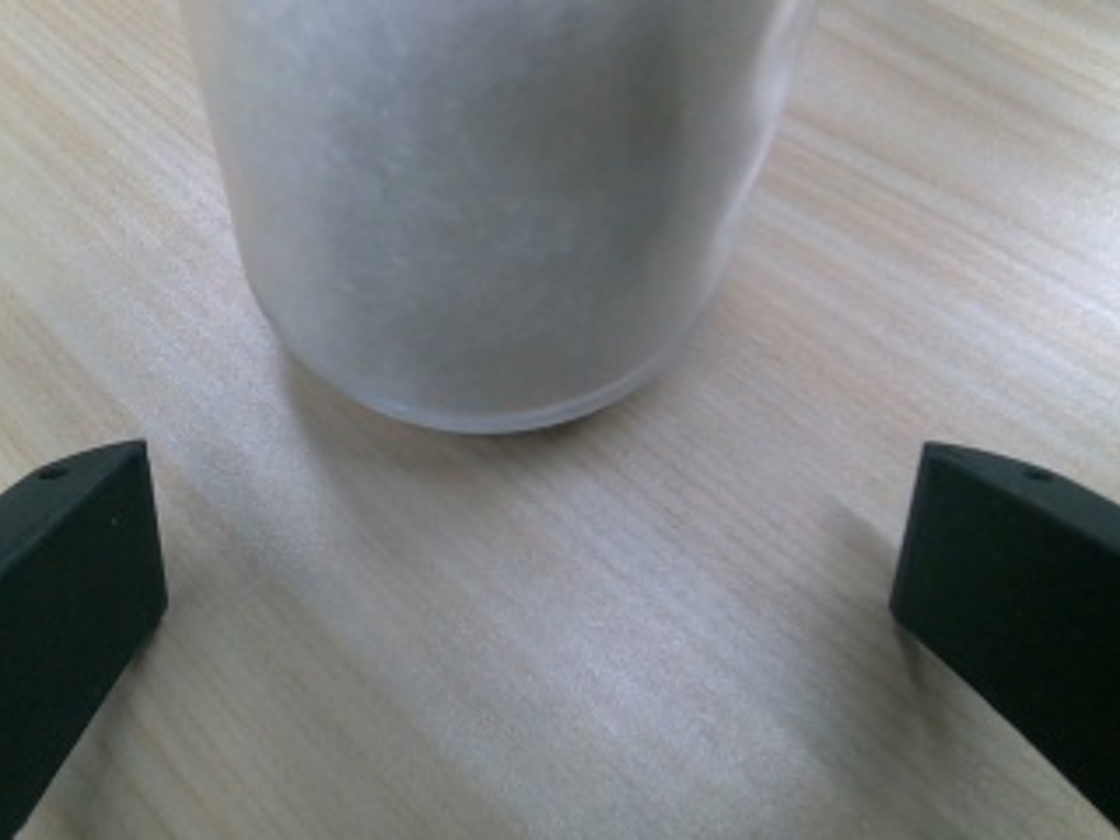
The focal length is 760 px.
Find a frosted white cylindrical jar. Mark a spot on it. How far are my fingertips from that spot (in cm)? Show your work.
Where the fingertips would meet: pixel (517, 464), depth ~ 11.2 cm
Frosted white cylindrical jar: pixel (491, 152), depth ~ 8.8 cm
Ahead = object depth - fingertip depth = 8.8 - 11.2 = -2.4 cm
Right of the fingertips ~ -0.5 cm
Down from the fingertips ~ -3.7 cm
Straight-line distance = sqrt(ahead**2 + right**2 + down**2) = sqrt((-2.4)**2 + (-0.5)**2 + (-3.7)**2) = 4.4 cm
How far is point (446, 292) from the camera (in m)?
0.108
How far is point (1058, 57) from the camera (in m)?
0.199
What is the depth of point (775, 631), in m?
0.129
